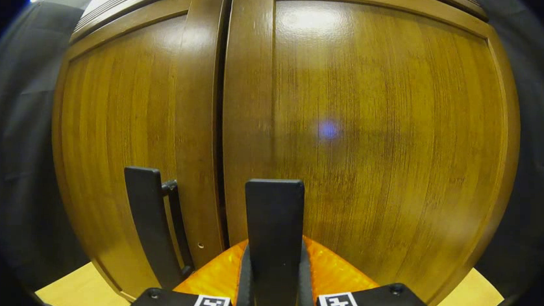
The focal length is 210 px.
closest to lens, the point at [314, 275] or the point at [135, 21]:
The point at [314, 275].
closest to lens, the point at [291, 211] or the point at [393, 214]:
The point at [291, 211].
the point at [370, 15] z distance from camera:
4 inches.
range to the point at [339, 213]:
5 inches.
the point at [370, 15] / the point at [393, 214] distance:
6 inches.
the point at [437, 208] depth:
4 inches.
